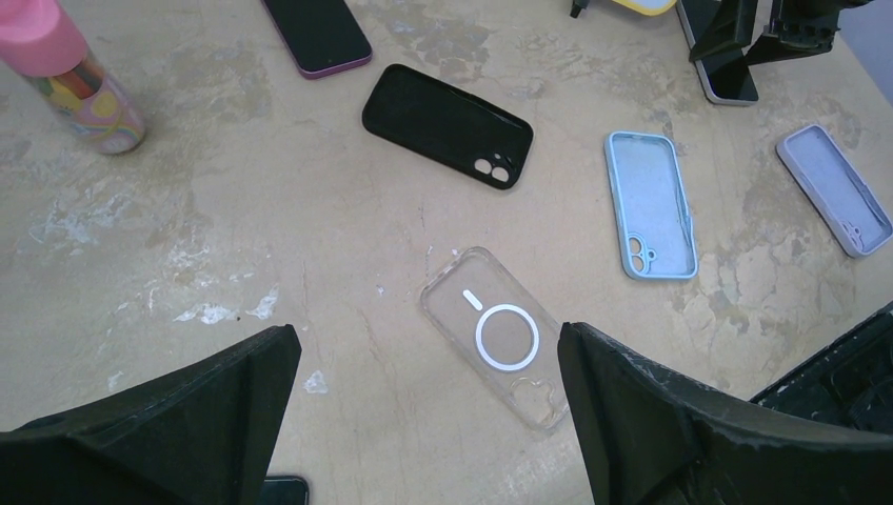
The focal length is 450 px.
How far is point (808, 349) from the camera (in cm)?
43.8
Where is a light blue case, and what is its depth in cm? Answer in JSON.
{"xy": [658, 257], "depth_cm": 42.7}
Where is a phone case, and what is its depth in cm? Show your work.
Pixel: (422, 115)
Edge pixels: (372, 92), (524, 159)
Size in the image = √((524 - 372)² + (159 - 92)²) = 166 px
Real size ≈ 15.2 cm
Distance = focal length × real size / size in the image = 450 × 15.2 / 166 = 41.2 cm
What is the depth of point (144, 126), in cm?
34.7
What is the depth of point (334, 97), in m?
0.403
